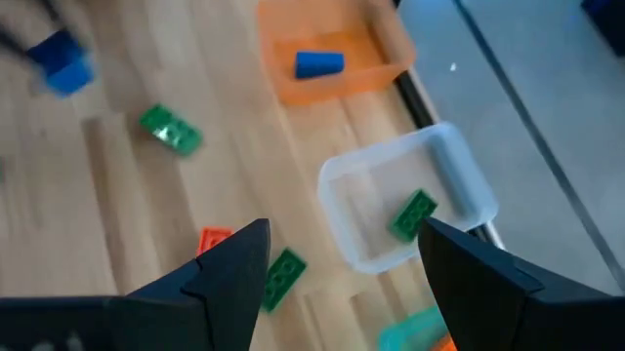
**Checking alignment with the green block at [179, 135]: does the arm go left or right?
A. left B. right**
A. left

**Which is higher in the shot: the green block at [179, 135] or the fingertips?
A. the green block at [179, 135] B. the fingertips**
A. the green block at [179, 135]

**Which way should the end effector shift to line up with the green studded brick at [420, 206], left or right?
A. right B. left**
A. right

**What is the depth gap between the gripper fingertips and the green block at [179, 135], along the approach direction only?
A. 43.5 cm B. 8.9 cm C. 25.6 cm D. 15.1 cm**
C. 25.6 cm

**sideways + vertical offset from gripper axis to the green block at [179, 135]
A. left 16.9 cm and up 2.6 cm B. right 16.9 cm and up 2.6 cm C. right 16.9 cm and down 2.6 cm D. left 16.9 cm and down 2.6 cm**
D. left 16.9 cm and down 2.6 cm

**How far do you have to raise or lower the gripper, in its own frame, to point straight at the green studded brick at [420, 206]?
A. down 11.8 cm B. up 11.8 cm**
A. down 11.8 cm

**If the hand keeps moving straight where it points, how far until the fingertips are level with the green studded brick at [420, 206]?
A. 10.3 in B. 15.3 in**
A. 10.3 in

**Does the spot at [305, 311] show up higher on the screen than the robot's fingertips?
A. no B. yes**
A. no

